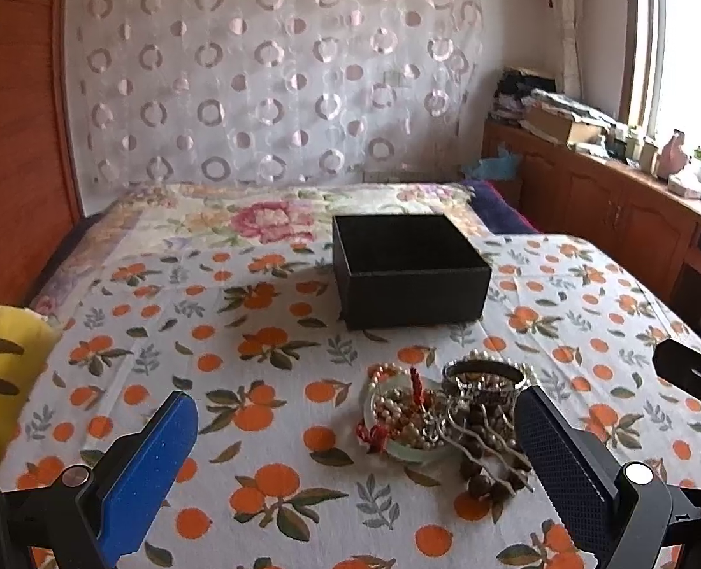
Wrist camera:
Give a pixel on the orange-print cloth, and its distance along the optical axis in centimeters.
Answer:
(293, 492), 20.6 cm
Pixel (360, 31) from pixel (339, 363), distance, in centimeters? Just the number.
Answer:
204.2
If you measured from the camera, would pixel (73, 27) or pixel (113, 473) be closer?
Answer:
pixel (113, 473)
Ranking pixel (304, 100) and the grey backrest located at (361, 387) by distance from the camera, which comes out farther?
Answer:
No grey backrest in this image
